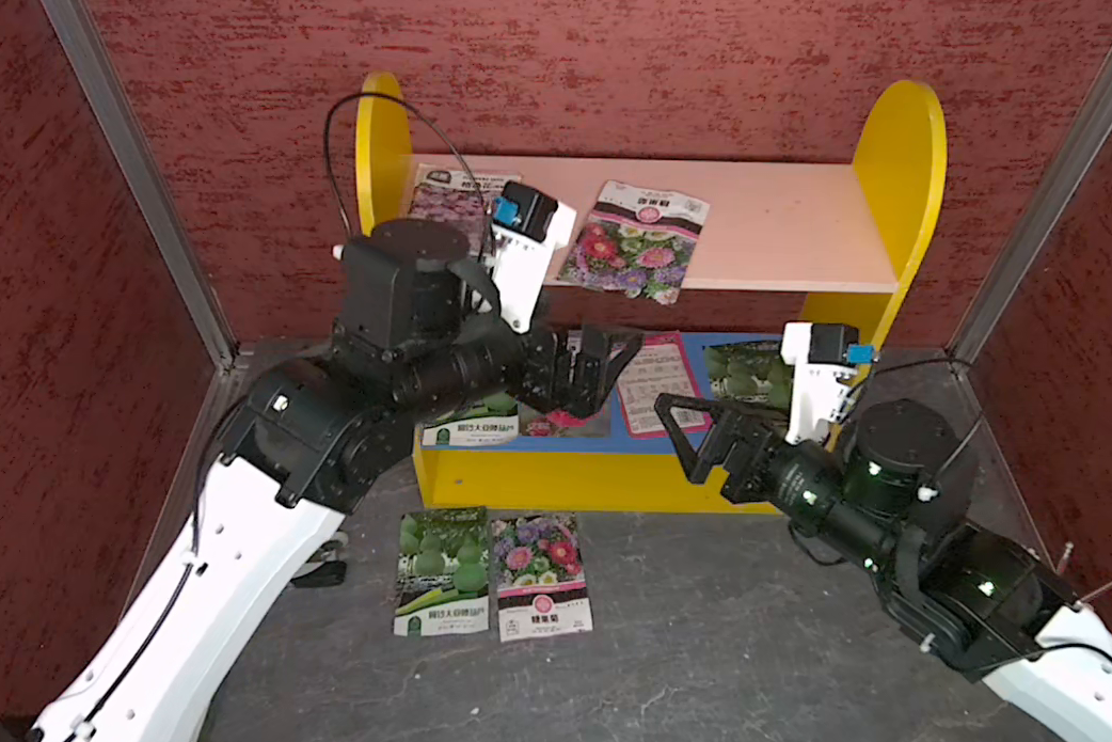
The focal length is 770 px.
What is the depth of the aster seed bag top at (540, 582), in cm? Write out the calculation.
True size ≈ 11.4 cm
Edge pixels: (495, 589), (584, 574)
Size in pixels = sqrt((584 - 495)^2 + (589 - 574)^2) = 90 px
Depth = focal length * true size / size in pixels = 770 * 11.4 / 90 = 97.5 cm
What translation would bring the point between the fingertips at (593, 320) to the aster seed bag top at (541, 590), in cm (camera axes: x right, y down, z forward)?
-5.0, 29.0, 33.9
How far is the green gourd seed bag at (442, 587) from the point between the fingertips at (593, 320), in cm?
48.5
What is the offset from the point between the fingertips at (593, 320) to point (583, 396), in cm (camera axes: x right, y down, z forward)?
-1.1, 6.3, -8.0
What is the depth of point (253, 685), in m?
0.888
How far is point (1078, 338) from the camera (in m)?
1.010
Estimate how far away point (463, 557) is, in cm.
100.0
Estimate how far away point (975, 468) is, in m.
0.459
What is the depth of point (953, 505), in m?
0.470
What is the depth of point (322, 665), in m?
0.913
